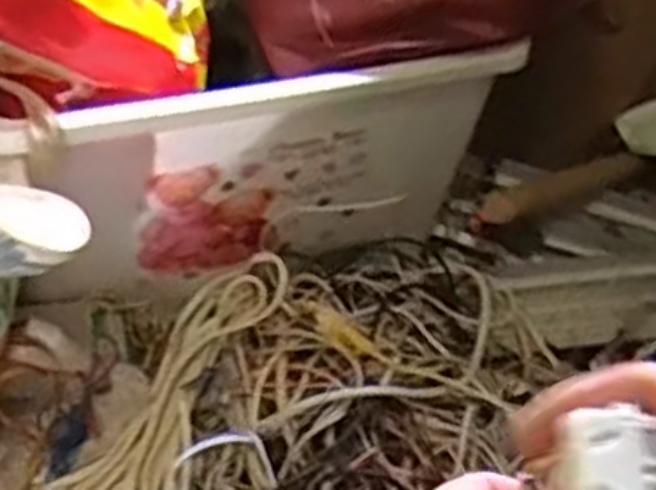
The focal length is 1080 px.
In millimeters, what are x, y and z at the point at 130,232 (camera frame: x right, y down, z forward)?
(-175, -11, 951)

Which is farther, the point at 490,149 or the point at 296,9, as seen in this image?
the point at 490,149

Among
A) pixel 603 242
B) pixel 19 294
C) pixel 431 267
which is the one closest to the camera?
pixel 19 294

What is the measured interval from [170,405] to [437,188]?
344 millimetres

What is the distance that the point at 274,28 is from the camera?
99.7cm

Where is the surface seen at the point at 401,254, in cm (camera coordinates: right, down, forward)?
(7.8, 1.0, 114.3)

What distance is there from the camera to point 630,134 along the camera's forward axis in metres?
1.273

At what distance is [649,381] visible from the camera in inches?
12.92

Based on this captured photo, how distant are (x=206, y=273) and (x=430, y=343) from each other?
21.9 centimetres

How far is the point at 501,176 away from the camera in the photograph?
1.242 m

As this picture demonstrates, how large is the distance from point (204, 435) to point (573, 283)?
399 mm

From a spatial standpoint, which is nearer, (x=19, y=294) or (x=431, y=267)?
(x=19, y=294)

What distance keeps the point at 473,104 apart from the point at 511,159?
208mm

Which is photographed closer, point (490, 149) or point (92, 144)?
point (92, 144)

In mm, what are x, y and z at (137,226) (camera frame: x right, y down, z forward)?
(-169, -16, 954)

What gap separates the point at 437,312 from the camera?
1053mm

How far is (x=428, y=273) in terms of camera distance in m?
1.096

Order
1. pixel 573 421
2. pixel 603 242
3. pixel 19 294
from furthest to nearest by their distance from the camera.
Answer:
1. pixel 603 242
2. pixel 19 294
3. pixel 573 421

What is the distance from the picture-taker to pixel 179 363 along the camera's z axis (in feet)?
3.204

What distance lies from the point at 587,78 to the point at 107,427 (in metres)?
0.608

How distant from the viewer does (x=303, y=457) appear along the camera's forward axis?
2.930ft

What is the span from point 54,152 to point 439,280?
410 mm

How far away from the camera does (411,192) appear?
41.19 inches
